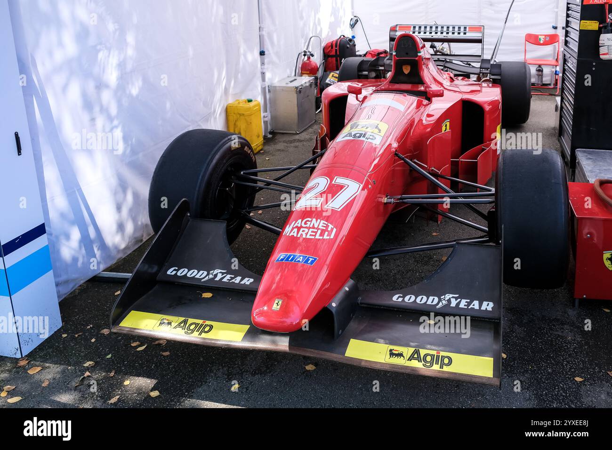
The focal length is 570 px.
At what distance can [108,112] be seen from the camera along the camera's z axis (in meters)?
4.11

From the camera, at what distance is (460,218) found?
12.0 feet

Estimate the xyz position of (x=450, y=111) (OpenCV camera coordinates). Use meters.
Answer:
(1.13, -0.89, 4.44)

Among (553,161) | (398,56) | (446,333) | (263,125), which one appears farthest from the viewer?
(263,125)

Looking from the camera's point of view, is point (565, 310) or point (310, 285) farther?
point (565, 310)

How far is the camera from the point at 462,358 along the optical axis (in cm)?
245

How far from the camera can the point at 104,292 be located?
12.7ft

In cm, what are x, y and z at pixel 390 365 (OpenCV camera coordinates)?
(36, 60, 243)

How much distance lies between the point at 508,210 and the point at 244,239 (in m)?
2.24

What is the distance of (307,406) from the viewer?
108 inches

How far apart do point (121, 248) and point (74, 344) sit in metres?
1.22

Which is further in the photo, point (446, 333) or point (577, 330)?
point (577, 330)

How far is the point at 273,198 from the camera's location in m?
5.43

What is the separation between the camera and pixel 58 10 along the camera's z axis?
139 inches

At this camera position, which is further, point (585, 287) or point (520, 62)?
point (520, 62)

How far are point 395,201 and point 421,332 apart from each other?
40.1 inches

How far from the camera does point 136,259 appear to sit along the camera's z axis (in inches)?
173

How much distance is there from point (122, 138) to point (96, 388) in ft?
6.79

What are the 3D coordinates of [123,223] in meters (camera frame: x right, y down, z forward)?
(-1.41, -0.01, 4.39)

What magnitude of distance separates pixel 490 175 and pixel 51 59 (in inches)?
139

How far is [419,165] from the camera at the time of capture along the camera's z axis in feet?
13.3

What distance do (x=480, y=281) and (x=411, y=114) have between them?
1.59 meters

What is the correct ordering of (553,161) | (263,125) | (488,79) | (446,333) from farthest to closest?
1. (263,125)
2. (488,79)
3. (553,161)
4. (446,333)
